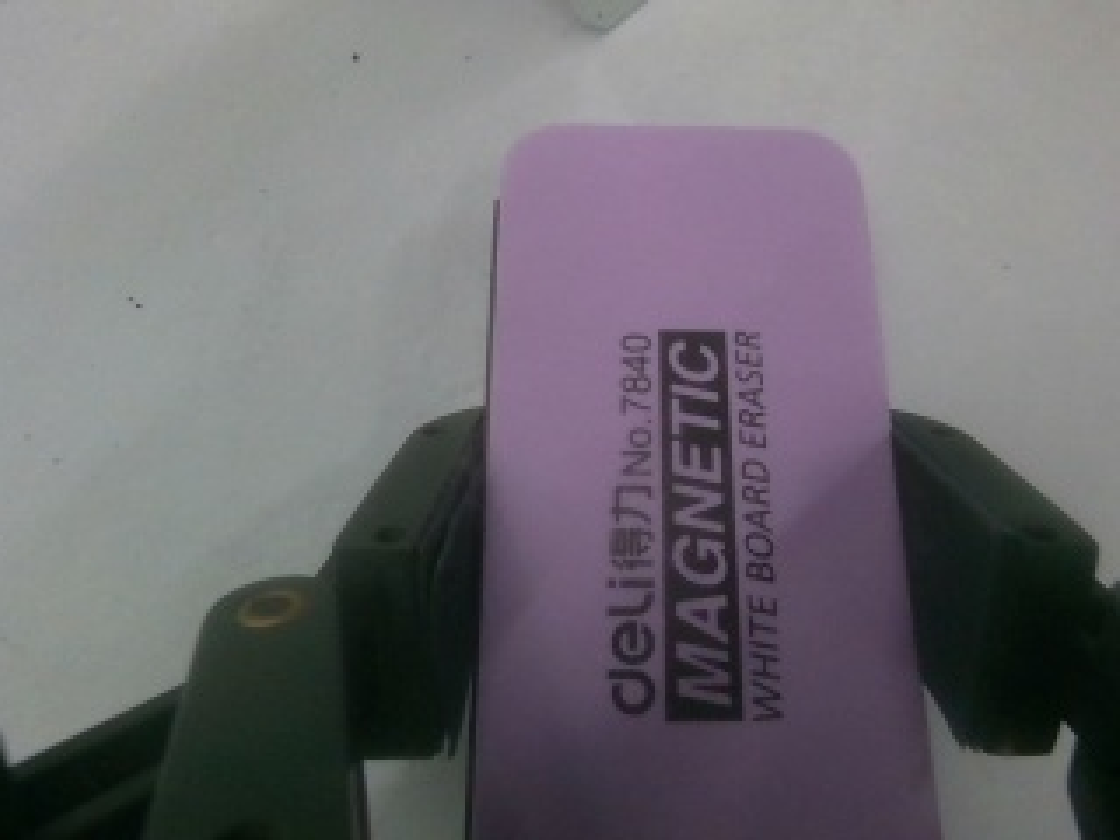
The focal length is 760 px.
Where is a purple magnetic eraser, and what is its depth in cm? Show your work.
Location: (698, 698)
Endpoints: (488, 483), (890, 483)
Apparent span = 890 - 488 = 402 px
Physical span ≈ 4.6 cm
Depth = focal length · physical span / apparent span = 760 · 4.6 / 402 = 8.7 cm
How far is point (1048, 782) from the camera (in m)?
0.115
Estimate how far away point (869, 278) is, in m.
0.094
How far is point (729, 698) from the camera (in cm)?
8.0
